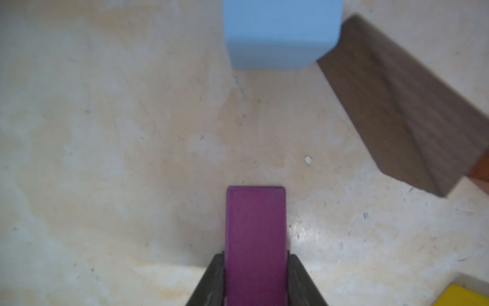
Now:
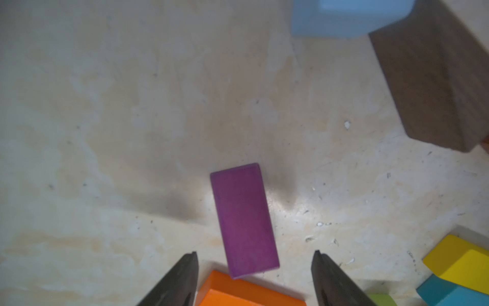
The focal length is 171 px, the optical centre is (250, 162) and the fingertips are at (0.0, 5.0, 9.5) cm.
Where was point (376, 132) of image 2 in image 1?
[343, 167]
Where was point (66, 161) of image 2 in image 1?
out of view
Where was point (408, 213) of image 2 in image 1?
[397, 259]
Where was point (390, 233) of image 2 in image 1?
[379, 283]
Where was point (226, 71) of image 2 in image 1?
[163, 105]
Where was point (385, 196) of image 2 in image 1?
[366, 239]
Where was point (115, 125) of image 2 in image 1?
[45, 164]
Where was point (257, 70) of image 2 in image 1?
[198, 104]
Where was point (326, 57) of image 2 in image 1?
[274, 88]
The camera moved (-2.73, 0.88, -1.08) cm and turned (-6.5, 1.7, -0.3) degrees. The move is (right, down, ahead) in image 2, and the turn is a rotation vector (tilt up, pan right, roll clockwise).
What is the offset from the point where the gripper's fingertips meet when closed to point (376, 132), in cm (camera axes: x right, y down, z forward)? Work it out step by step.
Same point in image 1: (343, 167)
Lens distortion: small
With the camera's turn undone = (343, 167) rotated by (6.5, -1.7, 0.3) degrees = (337, 148)
Shift in x = 337 − 376 = -39 px
Pixels from centre = 337 − 250 = 87 px
Depth = (focal length × move right − pixels from centre × move ahead) / shift = (171 × (-2.73) − 87 × (-1.08)) / (-39) = (-466.83 − (-93.96)) / (-39) = -372.87 / (-39) = 9.6 cm
Right of the camera = (x − centre x) × depth / focal length = (376 − 250) × 9.6 / 171 = 7.1 cm
Down from the camera = (y − centre y) × depth / focal length = (132 − 162) × 9.6 / 171 = -1.7 cm
From the fingertips = (right, down, depth) − fingertips = (7.1, -1.7, 9.6) − (0.0, 5.0, 9.5) = (7.1, -6.7, 0.1) cm
Between the fingers? no
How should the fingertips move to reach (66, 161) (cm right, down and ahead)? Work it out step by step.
Same point in image 1: out of view, so can't triangulate
Estimated depth ≈ 8.9 cm
Right of the camera = (x − centre x) × depth / focal length = (66 − 250) × 8.9 / 171 = -9.6 cm
Down from the camera = (y − centre y) × depth / focal length = (161 − 162) × 8.9 / 171 = -0.1 cm
From the fingertips = (right, down, depth) − fingertips = (-9.6, -0.1, 8.9) − (0.0, 5.0, 9.5) = (-9.6, -5.1, -0.6) cm
Between the fingers? no
